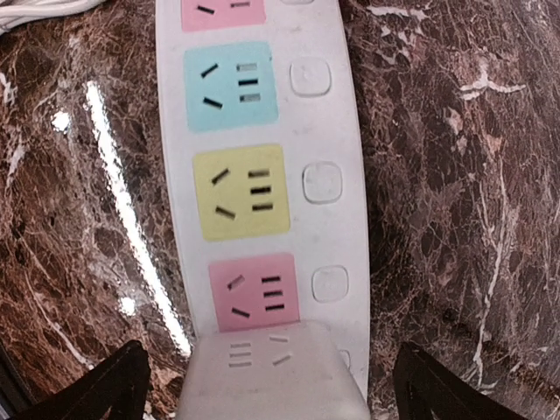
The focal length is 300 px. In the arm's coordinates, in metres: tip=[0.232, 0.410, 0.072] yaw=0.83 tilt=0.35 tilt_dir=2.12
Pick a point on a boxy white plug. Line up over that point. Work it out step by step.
Boxy white plug: at (283, 372)
Going straight down, the gripper lands at: (272, 362)
Error right in the picture ≈ 0.003 m
Error up in the picture ≈ -0.002 m
Picture right, in the arm's axes = (cos(yaw), sin(yaw)) = (cos(0.83), sin(0.83)) = (0.675, 0.738)
Picture up, in the arm's axes = (-sin(yaw), cos(yaw)) = (-0.738, 0.675)
Move = error right · picture right + error up · picture up = 0.003 · (0.675, 0.738) + (-0.002) · (-0.738, 0.675) = (0.004, 0.001) m
New position = tip + move = (0.232, 0.410) + (0.004, 0.001) = (0.236, 0.411) m
Length of the move = √(0.004² + 0.001²) = 0.004 m
Lined up already (within 0.02 m)? 0.004 < 0.02, so yes
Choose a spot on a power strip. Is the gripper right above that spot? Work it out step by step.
Power strip: at (261, 129)
Going straight down, the gripper lands at: (272, 362)
Error right in the picture ≈ -0.002 m
Error up in the picture ≈ 0.079 m
Picture right, in the arm's axes = (cos(yaw), sin(yaw)) = (cos(0.83), sin(0.83)) = (0.675, 0.738)
Picture up, in the arm's axes = (-sin(yaw), cos(yaw)) = (-0.738, 0.675)
Move = error right · picture right + error up · picture up = -0.002 · (0.675, 0.738) + 0.079 · (-0.738, 0.675) = (-0.060, 0.052) m
New position = tip + move = (0.232, 0.410) + (-0.060, 0.052) = (0.172, 0.462) m
Length of the move = √((-0.060)² + 0.052²) = 0.079 m
Lined up (within 0.02 m)? 0.079 ≥ 0.02, so no
